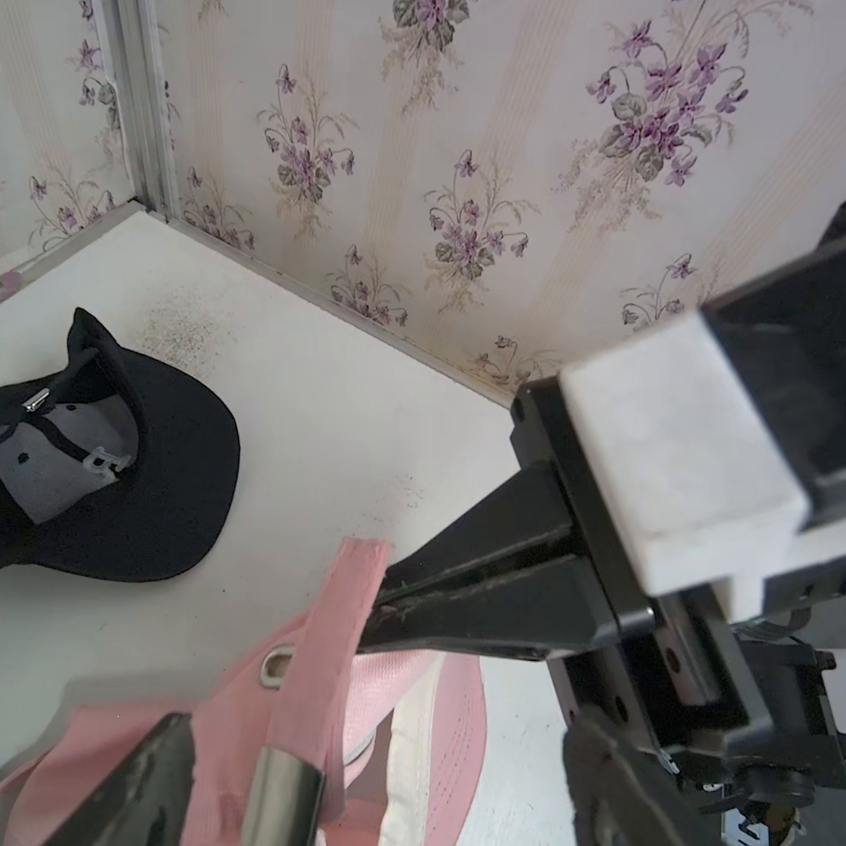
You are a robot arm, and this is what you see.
To shove the metal buckle located at (285, 797) toward the middle of the image, which side of it do you press on, left or right?
left
To pass between the metal buckle located at (285, 797) and the black cap located at (74, 469) without going around either, which side of the metal buckle located at (285, 797) should the fingers skim past, right or left?
left
To push the black cap located at (74, 469) aside, should the gripper travel along the left or right part of the frame?
left
